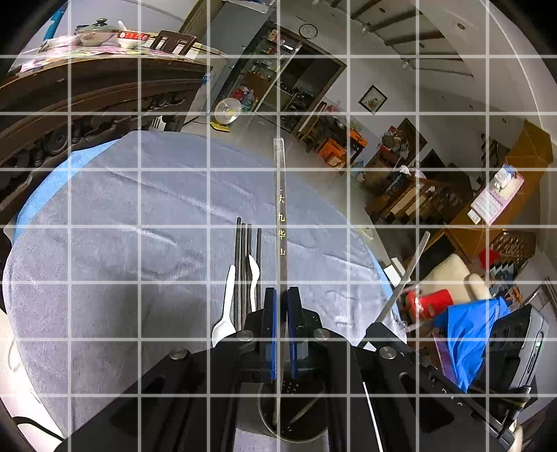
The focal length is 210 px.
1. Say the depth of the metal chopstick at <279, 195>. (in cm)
11.7 cm.
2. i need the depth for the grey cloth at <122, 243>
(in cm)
Its depth is about 24.0 cm.
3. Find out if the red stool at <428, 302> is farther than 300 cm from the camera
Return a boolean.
False
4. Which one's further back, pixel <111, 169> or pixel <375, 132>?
pixel <375, 132>
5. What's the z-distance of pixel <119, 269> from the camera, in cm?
21.7 cm.
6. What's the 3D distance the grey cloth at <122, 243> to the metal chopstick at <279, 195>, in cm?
About 25.1 cm apart.
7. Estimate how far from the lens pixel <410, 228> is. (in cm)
That's 289.3 cm.
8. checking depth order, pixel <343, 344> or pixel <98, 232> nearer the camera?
Should be pixel <343, 344>.
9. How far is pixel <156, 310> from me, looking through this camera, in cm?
Estimated at 21.7 cm.
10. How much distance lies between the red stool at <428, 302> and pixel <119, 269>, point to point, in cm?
That's roughly 197.3 cm.
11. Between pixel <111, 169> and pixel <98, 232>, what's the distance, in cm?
Roughly 15.7 cm in a straight line.
